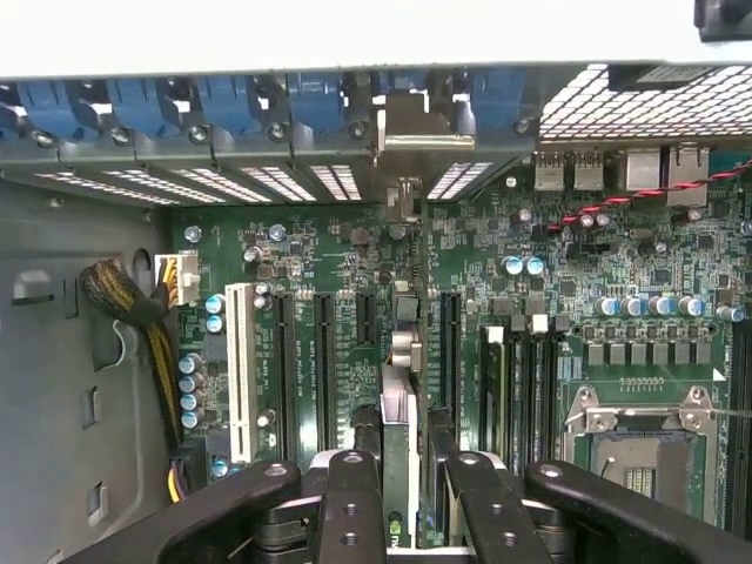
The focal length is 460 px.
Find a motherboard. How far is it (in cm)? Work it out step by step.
Pixel: (572, 341)
Edge pixels: (179, 314), (730, 351)
Span in pixels = √((730 − 179)² + (351 − 314)²) = 552 px
Real span ≈ 27.3 cm
Distance from the camera = focal length × real span / span in pixels = 460 × 27.3 / 552 = 22.8 cm
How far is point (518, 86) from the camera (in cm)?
9.9
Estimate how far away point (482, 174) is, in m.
0.149
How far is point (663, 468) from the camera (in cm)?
22.8
